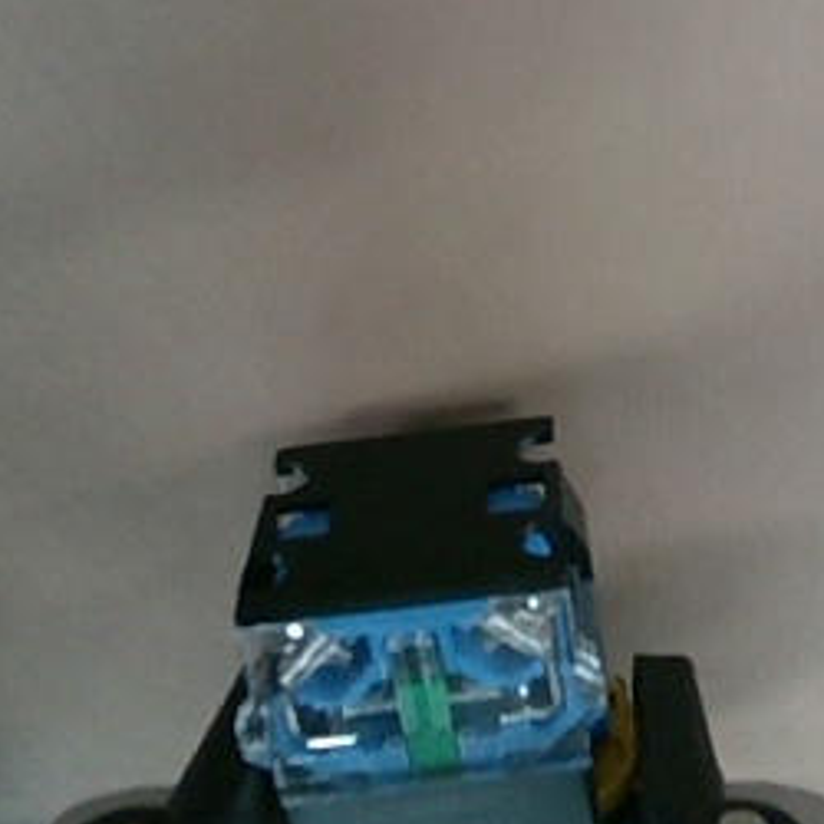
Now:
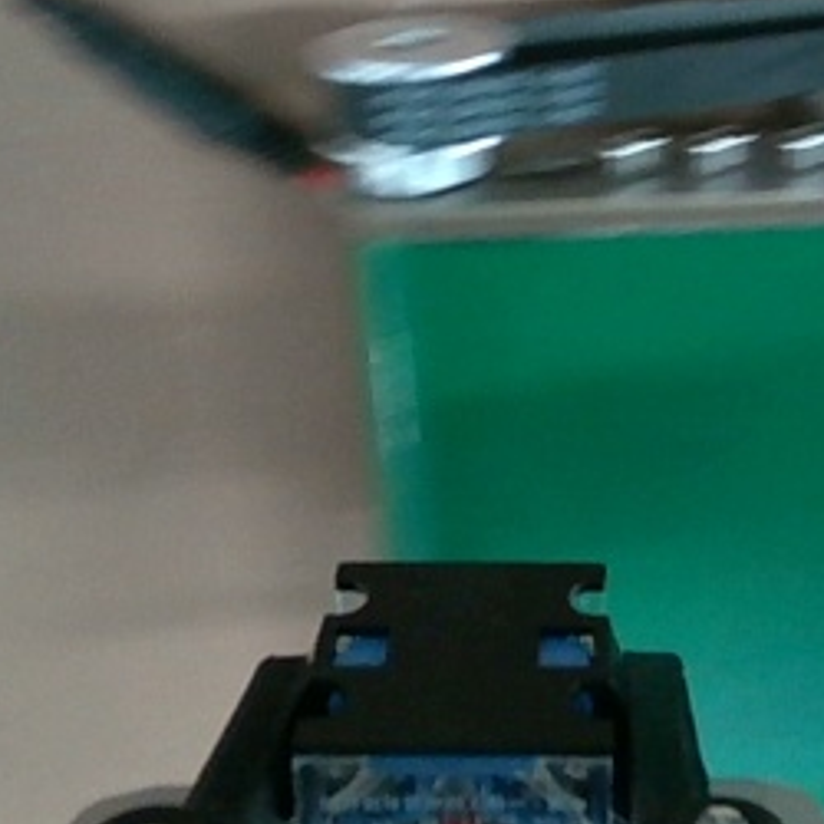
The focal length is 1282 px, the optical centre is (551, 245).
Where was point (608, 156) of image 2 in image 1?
out of view
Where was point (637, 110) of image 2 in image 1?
out of view
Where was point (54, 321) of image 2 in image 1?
out of view
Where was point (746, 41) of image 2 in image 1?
out of view
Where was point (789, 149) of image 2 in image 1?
out of view
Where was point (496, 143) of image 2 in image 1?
out of view
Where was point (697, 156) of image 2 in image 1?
out of view
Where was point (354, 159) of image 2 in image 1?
out of view
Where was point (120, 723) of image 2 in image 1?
out of view
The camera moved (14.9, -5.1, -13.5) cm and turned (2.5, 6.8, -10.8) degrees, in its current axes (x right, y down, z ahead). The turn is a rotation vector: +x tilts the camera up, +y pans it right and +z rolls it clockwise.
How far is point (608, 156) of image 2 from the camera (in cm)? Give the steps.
Same point in image 1: out of view, so can't triangulate
Depth by eye ≈ 20.3 cm
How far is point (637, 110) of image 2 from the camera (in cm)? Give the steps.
Same point in image 1: out of view, so can't triangulate
Depth by eye ≈ 20.1 cm
